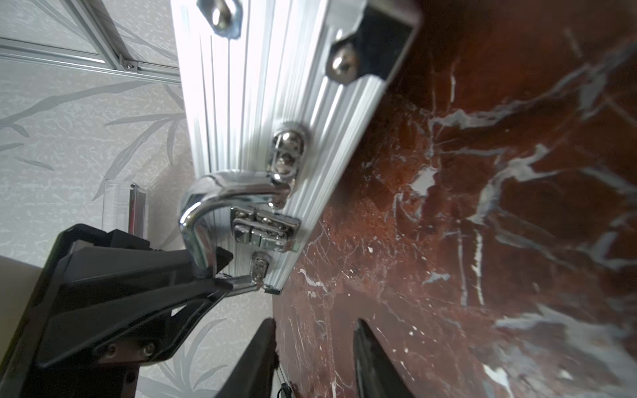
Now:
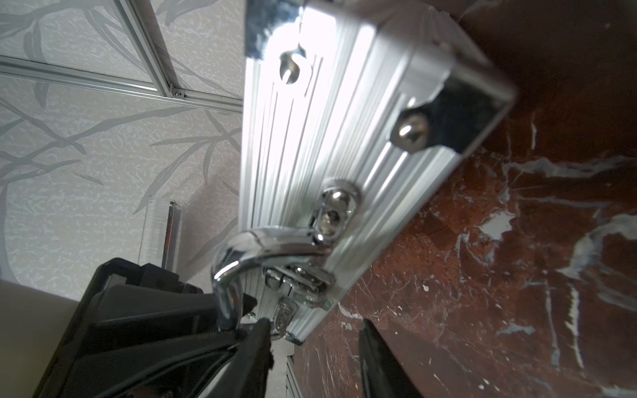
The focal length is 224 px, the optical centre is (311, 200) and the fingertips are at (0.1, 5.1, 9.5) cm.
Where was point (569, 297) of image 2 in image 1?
[475, 242]
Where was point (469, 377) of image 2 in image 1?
[403, 326]
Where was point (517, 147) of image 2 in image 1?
[440, 101]
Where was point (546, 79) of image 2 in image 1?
[464, 28]
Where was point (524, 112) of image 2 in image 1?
[446, 65]
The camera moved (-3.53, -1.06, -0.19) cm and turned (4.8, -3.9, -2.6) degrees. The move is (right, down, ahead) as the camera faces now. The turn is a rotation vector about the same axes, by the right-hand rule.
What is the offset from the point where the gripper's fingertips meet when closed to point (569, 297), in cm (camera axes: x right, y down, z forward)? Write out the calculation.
Match in image 1: (475, 242)
Lens distortion: small
Corrected for the turn = (475, 242) rotated by (-4.8, 3.9, 2.6) degrees = (501, 273)
Disparity in x = 501 - 569 = -68 px
Pixels from centre = 501 - 311 = 190 px
Depth = (focal length · move right - pixels from centre · move ahead) / disparity = (224 · (-3.53) - 190 · (-0.19)) / (-68) = (-790.72 - (-36.1)) / (-68) = -754.62 / (-68) = 11.1 cm
Right of the camera ≈ 12.8 cm
Down from the camera ≈ 4.5 cm
Offset = (right, down, depth) - fingertips = (12.8, 4.5, 11.1) - (0.1, 5.1, 9.5) = (12.7, -0.6, 1.6) cm
Would the fingertips close on that exact spot? no
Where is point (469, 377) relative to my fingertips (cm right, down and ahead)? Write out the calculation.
Match in image 1: (403, 326)
Lens distortion: small
Corrected for the turn = (403, 326) rotated by (-4.8, 3.9, 2.6) degrees = (420, 361)
Disparity in x = 420 - 469 = -49 px
Pixels from centre = 420 - 311 = 109 px
Depth = (focal length · move right - pixels from centre · move ahead) / disparity = (224 · (-3.53) - 109 · (-0.19)) / (-49) = (-790.72 - (-20.71)) / (-49) = -770.01 / (-49) = 15.7 cm
Right of the camera ≈ 11.2 cm
Down from the camera ≈ 11.6 cm
Offset = (right, down, depth) - fingertips = (11.2, 11.6, 15.7) - (0.1, 5.1, 9.5) = (11.1, 6.5, 6.2) cm
Would the fingertips close on that exact spot? no
